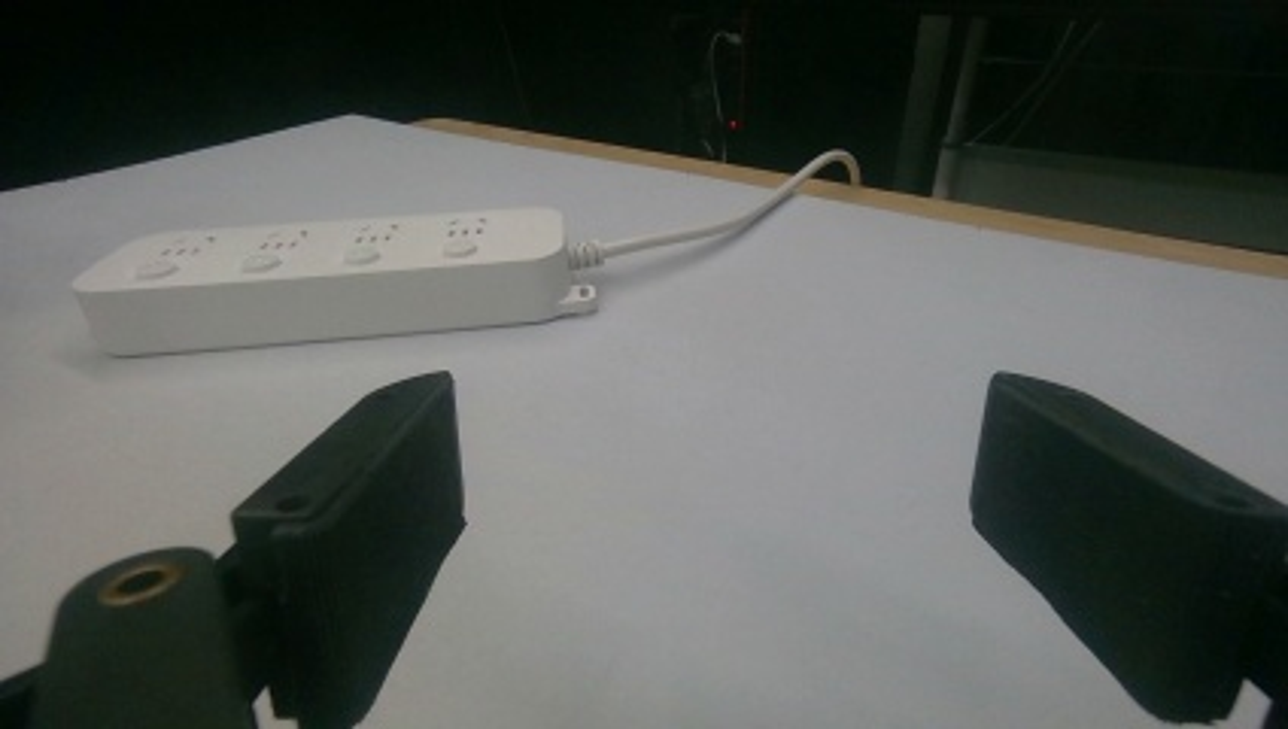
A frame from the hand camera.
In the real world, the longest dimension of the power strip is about 19.8 centimetres.
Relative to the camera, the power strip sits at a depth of 27.4 centimetres.
